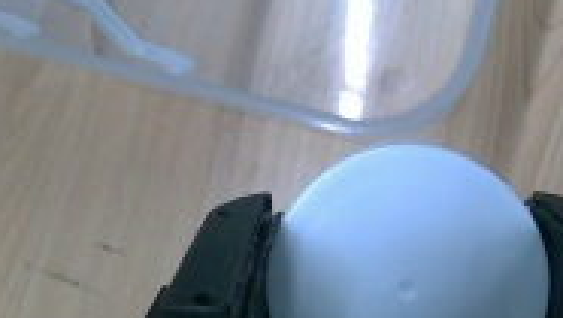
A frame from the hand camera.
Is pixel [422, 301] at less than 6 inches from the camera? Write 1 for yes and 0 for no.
1
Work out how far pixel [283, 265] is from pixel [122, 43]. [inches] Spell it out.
ten inches
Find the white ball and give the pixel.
[410, 286]
